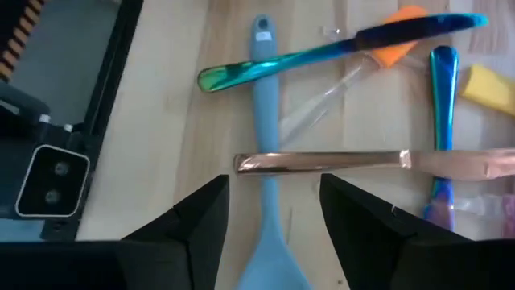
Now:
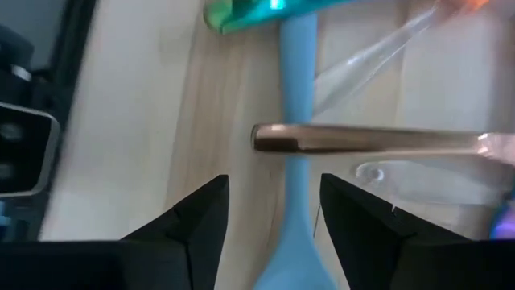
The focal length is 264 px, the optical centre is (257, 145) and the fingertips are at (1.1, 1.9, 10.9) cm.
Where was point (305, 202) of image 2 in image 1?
[276, 211]
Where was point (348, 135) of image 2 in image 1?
[306, 159]
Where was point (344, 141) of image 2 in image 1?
[304, 163]
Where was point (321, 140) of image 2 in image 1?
[287, 164]
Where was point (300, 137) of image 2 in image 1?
[271, 162]
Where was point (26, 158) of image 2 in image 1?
[69, 188]
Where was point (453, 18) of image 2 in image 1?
[375, 72]
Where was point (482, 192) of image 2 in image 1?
[413, 197]
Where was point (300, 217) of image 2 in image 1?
[273, 223]
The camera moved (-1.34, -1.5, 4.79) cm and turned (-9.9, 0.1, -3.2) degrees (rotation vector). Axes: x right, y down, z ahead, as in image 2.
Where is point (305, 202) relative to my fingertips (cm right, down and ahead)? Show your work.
In image 1: (276, 211)
Lens distortion: small
Without the rotation = (276, 211) rotated by (9.9, -0.1, 3.2) degrees = (273, 165)
Shift in y = 165 − 202 = -37 px
Pixels from centre = 165 − 145 = 20 px
Depth = (focal length × move down − pixels from centre × move ahead) ÷ shift = (264 × (-1.5) − 20 × 4.79) ÷ (-37) = (-396 − 95.8) ÷ (-37) = -491.8 ÷ (-37) = 13.3 cm
Right of the camera = (x − centre x) × depth ÷ focal length = (305 − 257) × 13.3 ÷ 264 = 2.4 cm
Down from the camera = (y − centre y) × depth ÷ focal length = (202 − 145) × 13.3 ÷ 264 = 2.9 cm
Offset = (right, down, depth) − fingertips = (2.4, 2.9, 13.3) − (1.1, 1.9, 10.9) = (1.3, 1.0, 2.4) cm
Would the fingertips close on that exact spot? no
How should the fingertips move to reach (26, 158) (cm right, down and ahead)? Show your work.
In image 1: (69, 188)
Lens distortion: small
Without the rotation = (69, 188) rotated by (9.9, -0.1, 3.2) degrees = (69, 132)
Shift in x = 69 − 26 = 43 px
Pixels from centre = 69 − 257 = -188 px
Depth = (focal length × move right − pixels from centre × move ahead) ÷ shift = (264 × (-1.34) − (-188) × 4.79) ÷ 43 = (-353.76 − (-900.52)) ÷ 43 = 546.76 ÷ 43 = 12.7 cm
Right of the camera ≈ -11.3 cm
Down from the camera ≈ 0.6 cm
Offset = (right, down, depth) − fingertips = (-11.3, 0.6, 12.7) − (1.1, 1.9, 10.9) = (-12.4, -1.3, 1.8) cm
Would the fingertips close on that exact spot? no
